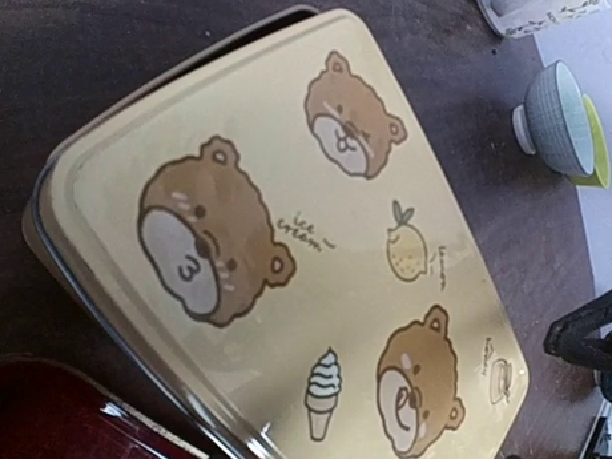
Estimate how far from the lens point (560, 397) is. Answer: Approximately 383mm
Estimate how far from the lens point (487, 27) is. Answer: Approximately 384mm
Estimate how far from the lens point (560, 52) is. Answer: Approximately 530mm
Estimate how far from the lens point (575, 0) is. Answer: Approximately 314mm
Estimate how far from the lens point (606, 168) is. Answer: Approximately 456mm
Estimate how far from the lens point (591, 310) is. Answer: Approximately 155mm
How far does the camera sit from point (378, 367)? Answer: Approximately 129mm
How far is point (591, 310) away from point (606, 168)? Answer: Approximately 404mm
